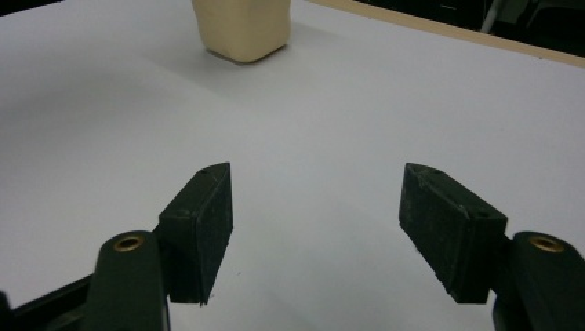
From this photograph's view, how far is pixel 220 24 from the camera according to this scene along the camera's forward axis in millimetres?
290

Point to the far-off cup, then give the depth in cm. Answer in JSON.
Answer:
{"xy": [242, 26], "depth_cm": 28.3}

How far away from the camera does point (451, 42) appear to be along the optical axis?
13.69 inches

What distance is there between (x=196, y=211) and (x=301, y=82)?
246mm

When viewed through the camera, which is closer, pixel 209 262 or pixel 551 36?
pixel 209 262

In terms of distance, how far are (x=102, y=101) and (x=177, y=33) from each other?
0.150 metres

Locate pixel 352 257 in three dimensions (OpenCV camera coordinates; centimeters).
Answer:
(3.4, 5.1, 16.7)

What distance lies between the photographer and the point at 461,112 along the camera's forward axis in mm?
255

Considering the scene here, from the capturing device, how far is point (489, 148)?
0.225m

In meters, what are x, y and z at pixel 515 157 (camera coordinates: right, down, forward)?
(0.162, -0.005, 0.216)

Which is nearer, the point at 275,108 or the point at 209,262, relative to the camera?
the point at 209,262

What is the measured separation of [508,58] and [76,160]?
0.419m

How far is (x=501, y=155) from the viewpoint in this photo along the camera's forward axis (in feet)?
0.718

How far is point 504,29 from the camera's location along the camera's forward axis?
4.486 ft

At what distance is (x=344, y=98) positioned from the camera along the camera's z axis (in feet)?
0.897

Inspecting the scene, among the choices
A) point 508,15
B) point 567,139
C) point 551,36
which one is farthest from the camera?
point 508,15

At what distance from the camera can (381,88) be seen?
0.282 metres

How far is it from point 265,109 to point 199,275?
20.8 centimetres
